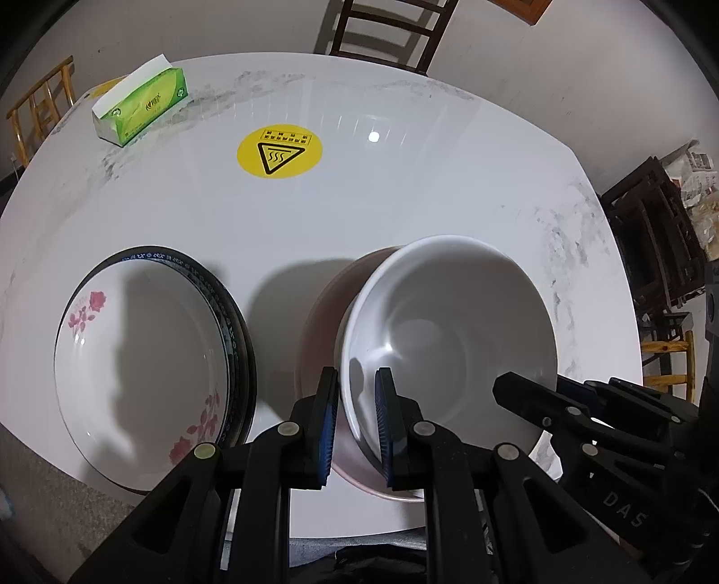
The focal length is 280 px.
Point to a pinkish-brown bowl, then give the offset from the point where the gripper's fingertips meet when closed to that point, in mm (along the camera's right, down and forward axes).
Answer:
[319, 324], offset (-19, -26, 1)

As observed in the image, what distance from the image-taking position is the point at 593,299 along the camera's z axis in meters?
0.32

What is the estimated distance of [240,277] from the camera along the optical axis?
0.22 metres

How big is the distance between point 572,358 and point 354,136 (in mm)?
397

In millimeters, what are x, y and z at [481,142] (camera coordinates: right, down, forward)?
(201, -267, 363)

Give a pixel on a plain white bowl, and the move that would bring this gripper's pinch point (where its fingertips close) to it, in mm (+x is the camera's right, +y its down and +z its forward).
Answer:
(449, 332), offset (54, -19, 27)

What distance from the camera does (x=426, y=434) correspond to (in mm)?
74

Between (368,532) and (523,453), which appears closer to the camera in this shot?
(523,453)

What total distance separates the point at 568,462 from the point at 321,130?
14.66 inches

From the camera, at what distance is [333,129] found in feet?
0.97

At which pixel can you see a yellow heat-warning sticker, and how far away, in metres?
(279, 150), 0.267 metres

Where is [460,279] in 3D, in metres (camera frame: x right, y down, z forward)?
(0.054, -0.014, 0.139)

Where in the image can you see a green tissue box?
(139, 105)

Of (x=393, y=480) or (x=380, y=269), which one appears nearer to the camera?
(x=393, y=480)

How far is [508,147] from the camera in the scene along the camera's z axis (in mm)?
386

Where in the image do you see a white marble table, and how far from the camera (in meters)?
(404, 202), 0.279 meters

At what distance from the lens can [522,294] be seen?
0.415ft

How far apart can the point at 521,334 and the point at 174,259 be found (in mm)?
240

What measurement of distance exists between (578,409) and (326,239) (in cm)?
22.8

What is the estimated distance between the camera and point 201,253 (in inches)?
8.46

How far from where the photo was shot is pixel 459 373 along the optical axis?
0.16m

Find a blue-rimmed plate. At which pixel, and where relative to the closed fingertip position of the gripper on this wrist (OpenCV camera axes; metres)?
(229, 314), offset (-0.089, -0.028, 0.047)

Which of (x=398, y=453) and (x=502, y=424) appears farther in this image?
(x=502, y=424)
